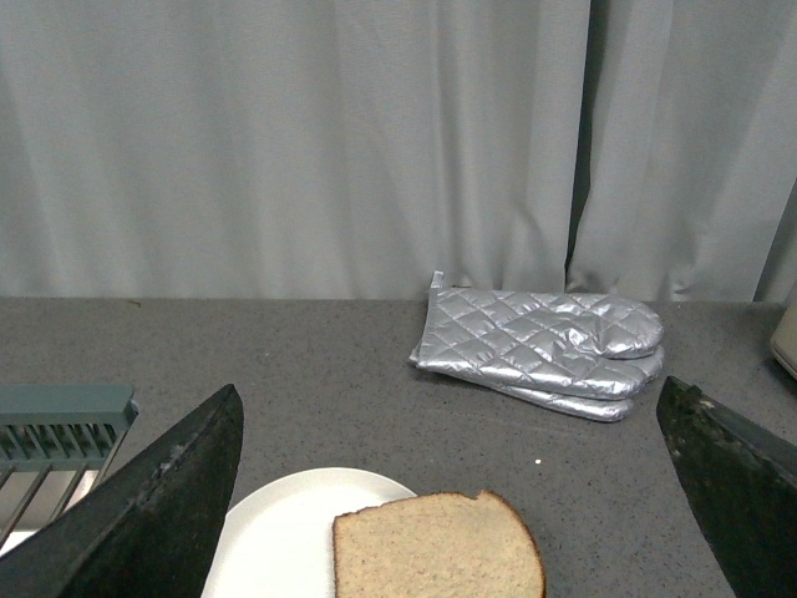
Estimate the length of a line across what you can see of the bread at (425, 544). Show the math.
Physical size ≈ 13.6 cm
Edge pixels: (334, 544), (534, 544)
Size in pixels = 534 - 334 = 200 px
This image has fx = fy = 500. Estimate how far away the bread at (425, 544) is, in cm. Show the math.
Distance = focal length * physical size / size in pixels = 500 * 13.6 / 200 = 34.0 cm
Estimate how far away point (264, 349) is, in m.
0.547
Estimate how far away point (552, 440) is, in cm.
45.1
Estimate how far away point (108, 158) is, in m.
0.539
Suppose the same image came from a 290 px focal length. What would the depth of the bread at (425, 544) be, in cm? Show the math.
Distance = focal length * physical size / size in pixels = 290 * 13.6 / 200 = 19.7 cm
